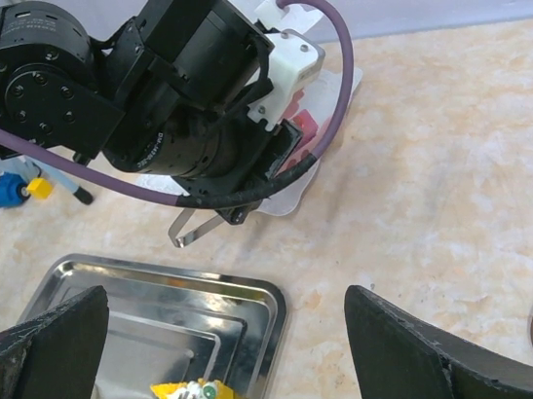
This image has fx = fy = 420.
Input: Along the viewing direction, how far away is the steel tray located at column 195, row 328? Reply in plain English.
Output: It's 17.4 inches away.
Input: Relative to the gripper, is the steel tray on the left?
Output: yes
